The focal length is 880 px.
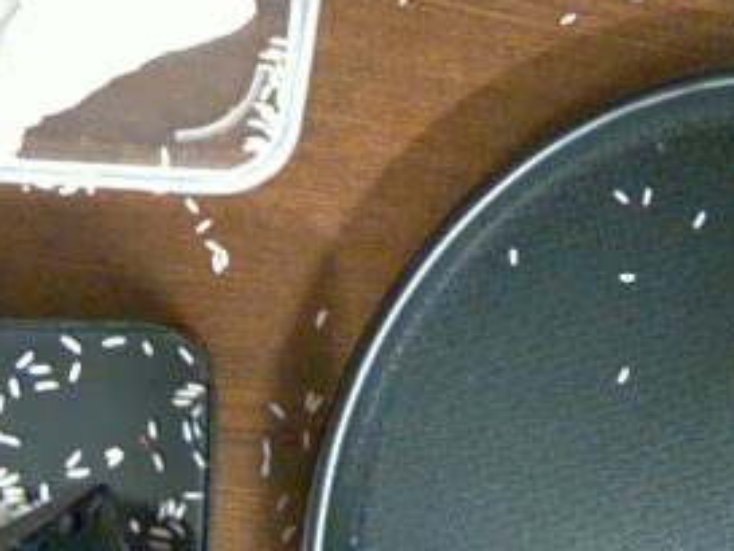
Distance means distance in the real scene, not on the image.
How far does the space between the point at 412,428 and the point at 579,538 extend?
7.6 centimetres

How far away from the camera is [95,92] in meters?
0.316

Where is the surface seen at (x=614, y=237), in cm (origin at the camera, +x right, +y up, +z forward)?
(9.2, 1.4, 31.5)

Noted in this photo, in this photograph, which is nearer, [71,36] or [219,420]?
[71,36]

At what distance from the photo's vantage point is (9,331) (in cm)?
31.9

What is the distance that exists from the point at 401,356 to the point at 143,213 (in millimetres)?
101

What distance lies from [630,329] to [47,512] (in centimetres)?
25.7

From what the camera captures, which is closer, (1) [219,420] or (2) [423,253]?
(2) [423,253]

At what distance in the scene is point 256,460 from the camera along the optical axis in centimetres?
32.4

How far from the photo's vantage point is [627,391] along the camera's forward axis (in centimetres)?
31.9

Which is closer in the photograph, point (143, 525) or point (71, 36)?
point (71, 36)

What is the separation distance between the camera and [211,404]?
0.321 m

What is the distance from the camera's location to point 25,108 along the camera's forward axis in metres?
0.293

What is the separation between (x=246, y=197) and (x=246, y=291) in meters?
0.033

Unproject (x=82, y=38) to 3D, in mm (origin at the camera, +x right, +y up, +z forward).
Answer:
(-89, 76, 299)

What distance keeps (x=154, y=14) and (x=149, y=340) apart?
0.356 feet

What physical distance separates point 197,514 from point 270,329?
67 mm

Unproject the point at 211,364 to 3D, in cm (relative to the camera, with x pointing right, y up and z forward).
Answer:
(-5.1, -3.0, 32.2)

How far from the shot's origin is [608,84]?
12.43 inches

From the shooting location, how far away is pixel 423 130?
0.318 meters

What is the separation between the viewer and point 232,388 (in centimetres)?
32.3
